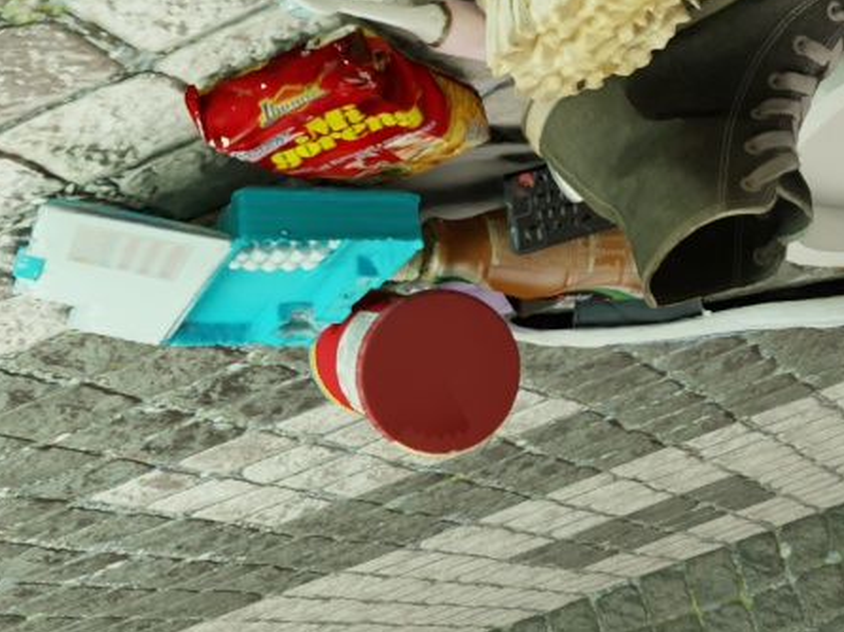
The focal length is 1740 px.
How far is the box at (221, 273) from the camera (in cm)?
89.7
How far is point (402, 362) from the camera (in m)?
0.949
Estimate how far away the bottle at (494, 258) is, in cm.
98.5
